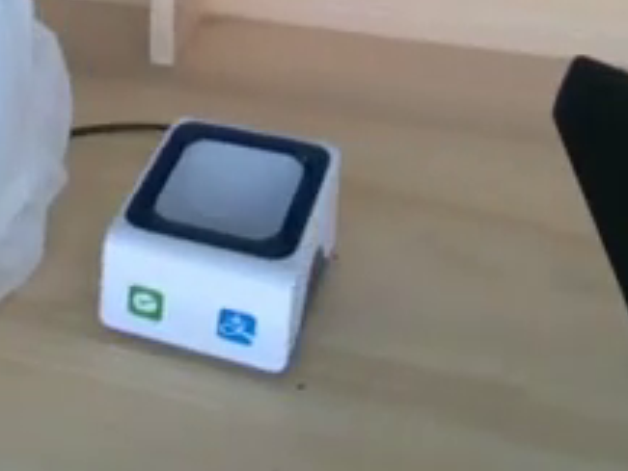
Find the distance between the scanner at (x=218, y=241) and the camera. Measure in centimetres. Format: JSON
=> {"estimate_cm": 41.9}
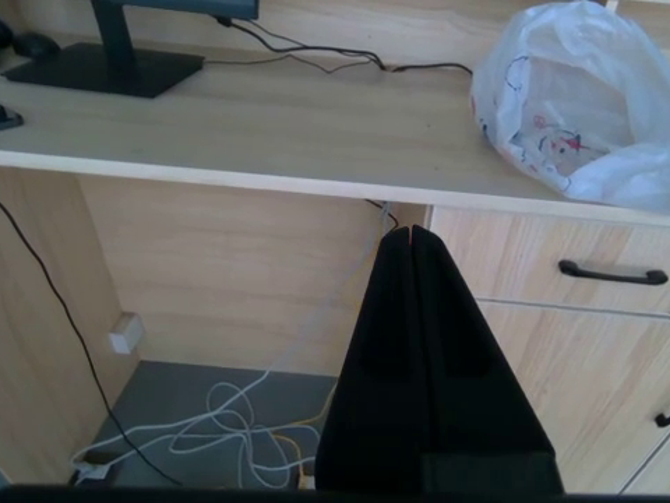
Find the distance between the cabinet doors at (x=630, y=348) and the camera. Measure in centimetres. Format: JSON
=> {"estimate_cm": 59.2}
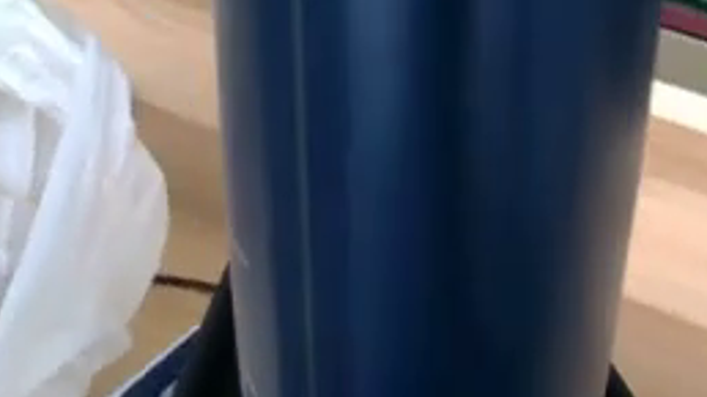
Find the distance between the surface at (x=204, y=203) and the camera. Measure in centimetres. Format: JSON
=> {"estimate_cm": 63.5}
